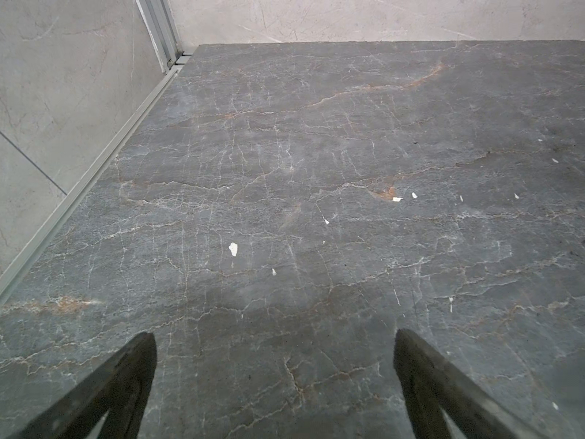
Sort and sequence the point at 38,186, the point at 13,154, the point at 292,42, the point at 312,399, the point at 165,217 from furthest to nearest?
the point at 292,42, the point at 38,186, the point at 13,154, the point at 165,217, the point at 312,399

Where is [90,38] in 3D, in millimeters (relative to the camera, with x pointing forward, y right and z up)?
(279, -253, 211)

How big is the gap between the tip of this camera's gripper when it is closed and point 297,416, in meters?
0.051

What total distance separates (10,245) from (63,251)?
11.2 cm

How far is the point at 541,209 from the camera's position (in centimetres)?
18.7

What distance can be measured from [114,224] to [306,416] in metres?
0.185

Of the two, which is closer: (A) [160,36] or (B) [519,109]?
(B) [519,109]

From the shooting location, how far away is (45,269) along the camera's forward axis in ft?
0.548

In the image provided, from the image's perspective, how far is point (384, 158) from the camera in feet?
0.721

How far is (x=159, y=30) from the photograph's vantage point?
37.8 centimetres

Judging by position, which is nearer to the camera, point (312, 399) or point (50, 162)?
point (312, 399)

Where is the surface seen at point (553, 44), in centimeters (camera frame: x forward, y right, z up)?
(32.1, 32.2, 20.3)

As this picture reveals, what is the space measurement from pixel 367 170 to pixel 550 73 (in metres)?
0.255

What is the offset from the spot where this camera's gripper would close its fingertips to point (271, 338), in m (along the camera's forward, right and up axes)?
(0.045, -0.005, -0.016)

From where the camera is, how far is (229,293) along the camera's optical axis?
0.512 feet

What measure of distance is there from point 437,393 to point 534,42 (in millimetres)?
445

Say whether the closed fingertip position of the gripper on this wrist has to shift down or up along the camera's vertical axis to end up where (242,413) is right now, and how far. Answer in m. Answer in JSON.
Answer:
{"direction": "down", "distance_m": 0.043}

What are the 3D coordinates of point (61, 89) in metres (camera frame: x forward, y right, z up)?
(0.252, -0.262, 0.138)

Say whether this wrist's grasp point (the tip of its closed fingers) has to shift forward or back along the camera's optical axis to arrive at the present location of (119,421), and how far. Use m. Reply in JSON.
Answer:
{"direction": "back", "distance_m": 0.019}

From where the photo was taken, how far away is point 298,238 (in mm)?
177

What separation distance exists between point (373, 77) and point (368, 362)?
0.937 ft

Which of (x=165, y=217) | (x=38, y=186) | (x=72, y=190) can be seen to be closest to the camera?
(x=165, y=217)

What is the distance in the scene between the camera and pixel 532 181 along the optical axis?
201 mm

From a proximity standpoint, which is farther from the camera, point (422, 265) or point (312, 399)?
point (422, 265)

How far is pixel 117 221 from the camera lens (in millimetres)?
189

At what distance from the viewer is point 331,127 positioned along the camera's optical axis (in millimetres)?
246

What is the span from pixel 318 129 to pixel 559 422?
22.8 centimetres
